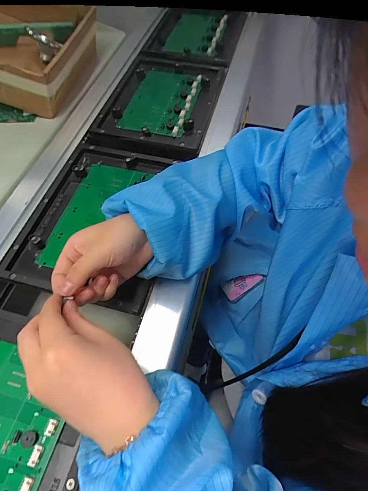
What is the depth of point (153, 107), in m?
0.543
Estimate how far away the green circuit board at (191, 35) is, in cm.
69.7
